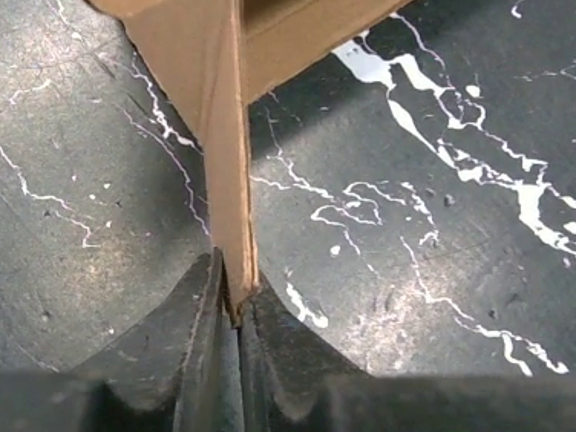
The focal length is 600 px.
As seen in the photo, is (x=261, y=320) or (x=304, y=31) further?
(x=304, y=31)

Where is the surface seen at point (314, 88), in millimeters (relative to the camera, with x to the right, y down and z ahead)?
(8, -40, 189)

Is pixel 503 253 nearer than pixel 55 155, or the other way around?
pixel 55 155

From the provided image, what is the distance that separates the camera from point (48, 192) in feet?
0.542

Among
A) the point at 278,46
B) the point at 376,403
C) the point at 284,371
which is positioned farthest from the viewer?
the point at 278,46

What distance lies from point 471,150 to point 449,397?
6.77 inches

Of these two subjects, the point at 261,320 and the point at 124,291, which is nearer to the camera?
the point at 261,320

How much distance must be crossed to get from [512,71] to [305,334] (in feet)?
0.479

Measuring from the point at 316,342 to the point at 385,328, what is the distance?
0.289 feet

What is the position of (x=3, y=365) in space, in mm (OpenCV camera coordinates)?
(-75, 40, 154)

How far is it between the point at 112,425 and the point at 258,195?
138 millimetres

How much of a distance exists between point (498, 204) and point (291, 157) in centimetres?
6.7

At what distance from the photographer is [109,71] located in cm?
17.6

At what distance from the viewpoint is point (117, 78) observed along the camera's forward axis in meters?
0.176

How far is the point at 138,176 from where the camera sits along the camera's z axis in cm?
17.1

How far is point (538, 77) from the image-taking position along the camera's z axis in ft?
0.678

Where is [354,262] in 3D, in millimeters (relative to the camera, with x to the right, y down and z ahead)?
(19, 14, 180)

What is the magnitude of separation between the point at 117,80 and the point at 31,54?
27mm

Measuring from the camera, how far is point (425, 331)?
18.0cm

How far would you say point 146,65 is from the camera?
179 millimetres

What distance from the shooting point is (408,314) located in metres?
0.180

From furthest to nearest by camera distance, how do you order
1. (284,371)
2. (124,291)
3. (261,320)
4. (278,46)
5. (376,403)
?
(278,46) > (124,291) > (261,320) > (284,371) > (376,403)

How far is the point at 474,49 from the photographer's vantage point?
0.204 m
